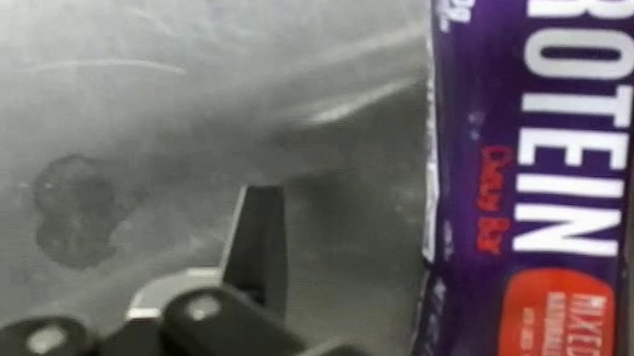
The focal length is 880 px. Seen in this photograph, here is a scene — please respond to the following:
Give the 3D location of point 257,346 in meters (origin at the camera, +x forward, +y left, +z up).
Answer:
(0.105, 0.007, -0.020)

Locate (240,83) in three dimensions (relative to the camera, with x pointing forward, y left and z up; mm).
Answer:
(168, 14, 18)

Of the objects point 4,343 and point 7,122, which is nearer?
point 4,343

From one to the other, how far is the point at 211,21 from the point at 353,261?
5.5 centimetres

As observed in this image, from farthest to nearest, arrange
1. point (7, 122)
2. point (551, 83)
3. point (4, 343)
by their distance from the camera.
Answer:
point (7, 122) > point (551, 83) > point (4, 343)

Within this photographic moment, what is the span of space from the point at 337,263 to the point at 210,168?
0.03 m

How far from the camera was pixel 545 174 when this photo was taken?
0.473 ft

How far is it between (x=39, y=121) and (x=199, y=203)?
0.04 metres

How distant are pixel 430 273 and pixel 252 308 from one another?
0.06m

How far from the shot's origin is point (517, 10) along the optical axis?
13.6 cm

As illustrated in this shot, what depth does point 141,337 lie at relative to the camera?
0.383 ft

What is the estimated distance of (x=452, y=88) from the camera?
0.481 feet

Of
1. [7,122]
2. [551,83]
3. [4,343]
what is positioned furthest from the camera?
[7,122]

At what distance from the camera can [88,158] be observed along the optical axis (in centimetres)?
17.9

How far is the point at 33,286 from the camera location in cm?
19.1

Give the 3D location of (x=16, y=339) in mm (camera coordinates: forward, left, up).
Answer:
(110, 36, -19)

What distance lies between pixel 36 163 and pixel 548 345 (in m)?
0.10

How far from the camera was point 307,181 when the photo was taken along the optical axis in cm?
17.3

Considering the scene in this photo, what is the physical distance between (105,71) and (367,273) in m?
0.07

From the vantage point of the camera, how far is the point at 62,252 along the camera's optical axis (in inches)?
7.36

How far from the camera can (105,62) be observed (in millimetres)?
171

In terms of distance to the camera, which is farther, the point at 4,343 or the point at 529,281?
the point at 529,281
